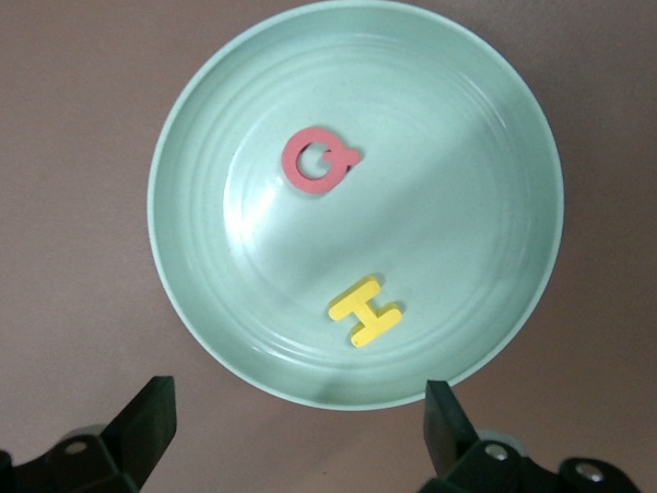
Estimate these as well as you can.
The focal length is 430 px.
Q1. If I want the fingers aimed exactly at the plate at x=467, y=194, how do I shift them without going forward?
A) 8cm to the right / 8cm up
B) 8cm to the right / 8cm down
C) 8cm to the left / 8cm up
D) 8cm to the left / 8cm down
A1. A

Q2. I need the approach-axis distance from the fingertips to the plate at x=467, y=194.
A) 11cm
B) 4cm
C) 6cm
D) 19cm
A2. C

